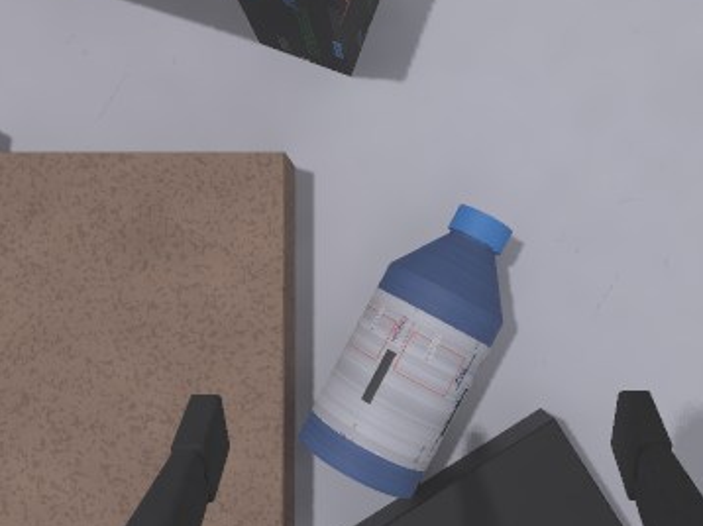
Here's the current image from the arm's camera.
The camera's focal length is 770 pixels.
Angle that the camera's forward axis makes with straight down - 5°
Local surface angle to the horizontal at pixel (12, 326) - 0°
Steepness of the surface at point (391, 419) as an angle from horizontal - 6°
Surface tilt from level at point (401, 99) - 0°
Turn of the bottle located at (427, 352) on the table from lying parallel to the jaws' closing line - 61°
